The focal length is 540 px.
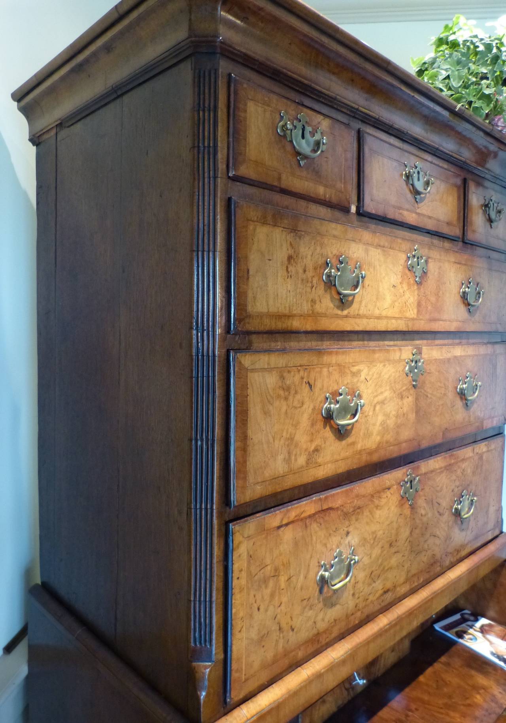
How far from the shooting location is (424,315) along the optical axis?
40.8 inches

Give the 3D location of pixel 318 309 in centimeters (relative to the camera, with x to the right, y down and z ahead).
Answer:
(10, -8, 80)

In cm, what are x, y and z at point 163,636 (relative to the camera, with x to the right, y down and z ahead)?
(-12, 37, 73)

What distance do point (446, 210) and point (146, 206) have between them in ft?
2.10

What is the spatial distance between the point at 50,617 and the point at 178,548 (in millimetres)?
415

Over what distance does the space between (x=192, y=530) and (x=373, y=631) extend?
44 centimetres

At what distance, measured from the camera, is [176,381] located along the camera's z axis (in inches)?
27.4

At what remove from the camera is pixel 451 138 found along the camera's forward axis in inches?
41.7

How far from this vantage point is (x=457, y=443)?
1188mm

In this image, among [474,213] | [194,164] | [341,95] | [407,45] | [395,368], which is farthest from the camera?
[407,45]

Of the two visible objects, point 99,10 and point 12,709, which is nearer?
point 12,709

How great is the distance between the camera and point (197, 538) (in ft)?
2.23

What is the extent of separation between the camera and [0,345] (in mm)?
1009

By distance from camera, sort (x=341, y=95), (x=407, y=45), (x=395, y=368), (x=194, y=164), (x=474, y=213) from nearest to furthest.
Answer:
(x=194, y=164) → (x=341, y=95) → (x=395, y=368) → (x=474, y=213) → (x=407, y=45)

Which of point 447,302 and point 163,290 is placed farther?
point 447,302

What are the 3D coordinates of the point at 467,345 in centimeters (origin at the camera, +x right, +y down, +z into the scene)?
(47, -4, 118)

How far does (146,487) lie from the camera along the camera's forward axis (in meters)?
0.75

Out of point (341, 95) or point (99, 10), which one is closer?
point (341, 95)

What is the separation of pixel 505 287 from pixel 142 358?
0.97 meters

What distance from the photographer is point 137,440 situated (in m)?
0.77

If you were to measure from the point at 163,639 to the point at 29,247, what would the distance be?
768 millimetres

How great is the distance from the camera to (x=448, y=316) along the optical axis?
111 centimetres

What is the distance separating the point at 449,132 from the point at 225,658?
38.9 inches
